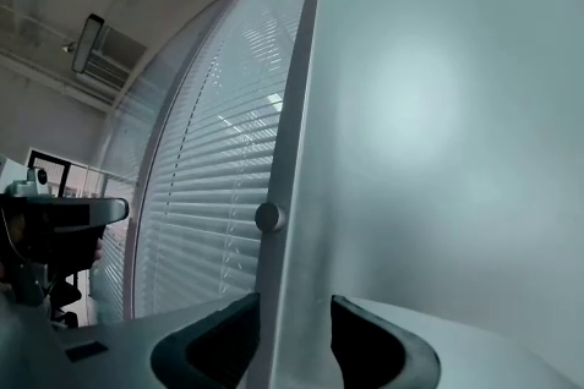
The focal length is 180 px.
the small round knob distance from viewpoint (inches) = 7
